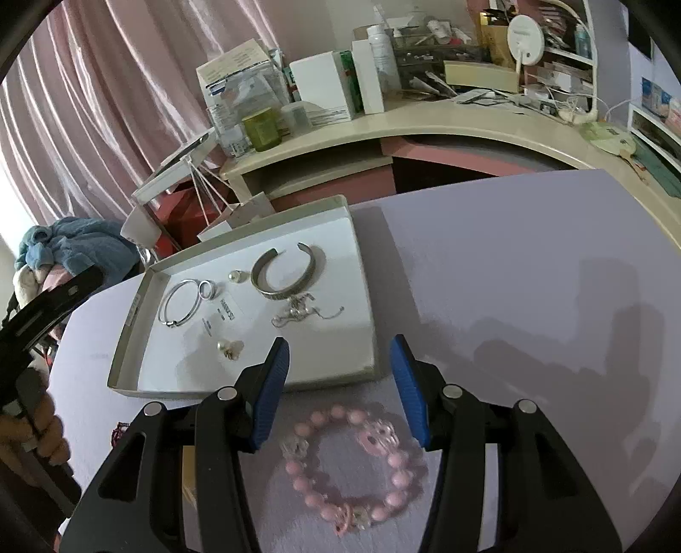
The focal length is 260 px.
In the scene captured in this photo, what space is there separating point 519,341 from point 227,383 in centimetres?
22.9

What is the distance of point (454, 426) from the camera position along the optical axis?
0.06 meters

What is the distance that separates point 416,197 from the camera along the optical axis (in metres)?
0.28

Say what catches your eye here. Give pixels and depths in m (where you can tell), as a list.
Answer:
- open silver cuff (283, 275): 0.254 m
- cluttered curved desk (426, 123): 0.456 m
- pink bead bracelet (353, 464)
- white tray (358, 298): 0.213 m
- thin silver bangle (179, 304)
- chain (298, 315)

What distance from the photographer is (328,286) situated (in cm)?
22.9

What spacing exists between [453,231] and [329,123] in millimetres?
493

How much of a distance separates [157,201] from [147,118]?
36.5 cm

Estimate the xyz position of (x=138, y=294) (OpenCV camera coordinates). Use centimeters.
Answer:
(-27.4, 2.4, 27.9)

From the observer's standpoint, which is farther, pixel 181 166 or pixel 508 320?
pixel 181 166

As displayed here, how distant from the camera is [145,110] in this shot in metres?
0.62

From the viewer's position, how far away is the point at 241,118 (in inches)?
20.50

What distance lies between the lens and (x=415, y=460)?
0.12 metres

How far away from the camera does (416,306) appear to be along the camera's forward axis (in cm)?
19.4

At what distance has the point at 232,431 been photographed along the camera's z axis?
0.06 metres

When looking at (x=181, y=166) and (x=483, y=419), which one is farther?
(x=181, y=166)

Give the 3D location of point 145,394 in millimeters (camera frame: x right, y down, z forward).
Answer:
(-190, 116, 185)

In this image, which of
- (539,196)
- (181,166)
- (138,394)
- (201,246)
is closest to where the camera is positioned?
(138,394)

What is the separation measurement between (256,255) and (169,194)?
2.207ft
